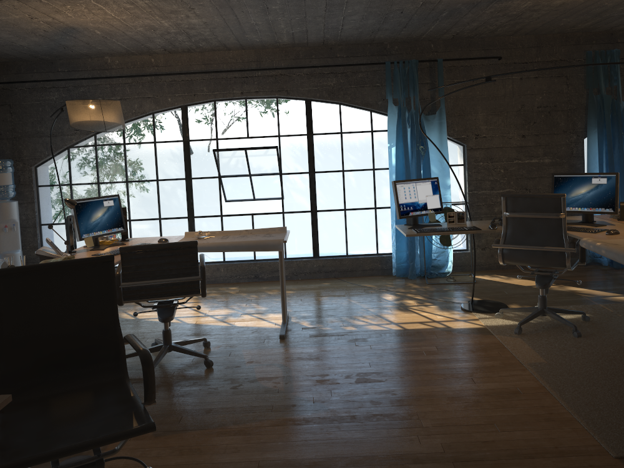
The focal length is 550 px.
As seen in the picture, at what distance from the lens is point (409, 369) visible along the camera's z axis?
11.6 ft

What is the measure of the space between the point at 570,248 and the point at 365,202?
1323cm

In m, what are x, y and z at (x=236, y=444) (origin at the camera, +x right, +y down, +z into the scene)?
(-0.36, 1.01, 2.76)

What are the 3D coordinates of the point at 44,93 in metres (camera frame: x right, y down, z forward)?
(-2.88, -1.51, 5.82)

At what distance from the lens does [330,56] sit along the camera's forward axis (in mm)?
5747

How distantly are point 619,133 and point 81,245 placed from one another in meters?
20.0

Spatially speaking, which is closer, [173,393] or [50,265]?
[50,265]

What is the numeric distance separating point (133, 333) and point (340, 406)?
7.05 ft

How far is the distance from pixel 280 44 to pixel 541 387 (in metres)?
4.02

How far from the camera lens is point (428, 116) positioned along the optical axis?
565cm

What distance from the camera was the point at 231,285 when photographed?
6.00 m

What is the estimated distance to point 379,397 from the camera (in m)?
3.18

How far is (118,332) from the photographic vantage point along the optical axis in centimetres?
232

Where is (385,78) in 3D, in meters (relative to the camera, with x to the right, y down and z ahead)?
(0.79, -1.67, 5.78)

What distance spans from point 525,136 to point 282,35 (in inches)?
111

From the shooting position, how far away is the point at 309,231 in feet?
57.5

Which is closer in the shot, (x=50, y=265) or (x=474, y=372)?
(x=50, y=265)

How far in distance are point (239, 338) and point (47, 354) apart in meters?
2.15

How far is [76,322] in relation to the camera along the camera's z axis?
87.7 inches

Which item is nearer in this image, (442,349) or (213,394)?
(213,394)

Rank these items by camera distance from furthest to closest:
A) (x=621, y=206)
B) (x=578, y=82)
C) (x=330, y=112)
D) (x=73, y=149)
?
(x=73, y=149)
(x=330, y=112)
(x=578, y=82)
(x=621, y=206)

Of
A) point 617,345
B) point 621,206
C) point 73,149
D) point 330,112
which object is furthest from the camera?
point 73,149

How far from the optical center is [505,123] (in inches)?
230
